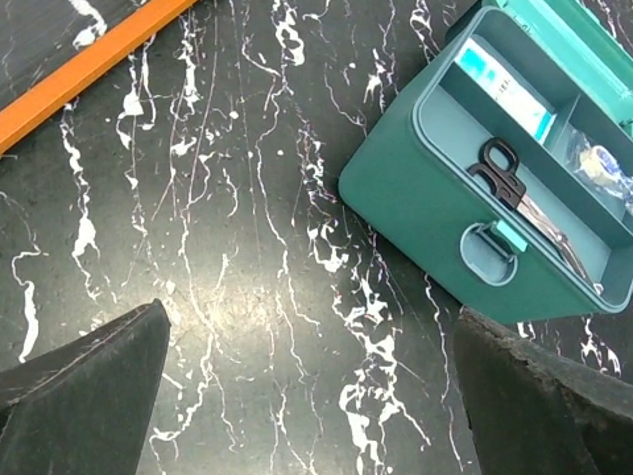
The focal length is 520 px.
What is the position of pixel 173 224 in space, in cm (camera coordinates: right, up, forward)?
(-10.6, 0.9, 38.4)

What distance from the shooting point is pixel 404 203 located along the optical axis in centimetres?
39.2

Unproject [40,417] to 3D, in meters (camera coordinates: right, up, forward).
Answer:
(-0.044, -0.029, 0.081)

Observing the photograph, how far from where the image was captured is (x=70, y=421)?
91mm

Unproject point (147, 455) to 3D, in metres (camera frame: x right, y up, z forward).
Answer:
(-0.112, -0.145, 0.336)

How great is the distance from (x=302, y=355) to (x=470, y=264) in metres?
0.144

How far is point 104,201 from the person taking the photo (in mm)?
369

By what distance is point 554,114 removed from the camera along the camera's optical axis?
16.93 inches

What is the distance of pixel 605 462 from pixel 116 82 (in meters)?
0.407

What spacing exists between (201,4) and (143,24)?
0.072 m

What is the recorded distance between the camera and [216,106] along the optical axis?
1.395 feet

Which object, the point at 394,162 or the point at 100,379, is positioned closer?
the point at 100,379

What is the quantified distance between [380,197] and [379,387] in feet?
0.503

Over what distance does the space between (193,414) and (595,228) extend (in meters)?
0.338

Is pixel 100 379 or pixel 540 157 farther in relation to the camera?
pixel 540 157

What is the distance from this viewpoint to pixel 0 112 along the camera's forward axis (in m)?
0.337

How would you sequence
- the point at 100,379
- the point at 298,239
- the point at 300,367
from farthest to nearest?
the point at 298,239
the point at 300,367
the point at 100,379

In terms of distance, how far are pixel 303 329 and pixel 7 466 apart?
0.336 meters

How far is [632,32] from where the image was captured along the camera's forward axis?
71.1 cm

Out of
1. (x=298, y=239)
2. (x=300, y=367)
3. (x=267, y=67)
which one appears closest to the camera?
(x=300, y=367)

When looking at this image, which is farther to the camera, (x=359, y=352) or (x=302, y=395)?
(x=359, y=352)

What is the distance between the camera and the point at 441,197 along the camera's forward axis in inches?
14.32

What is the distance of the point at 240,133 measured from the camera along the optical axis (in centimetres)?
42.7
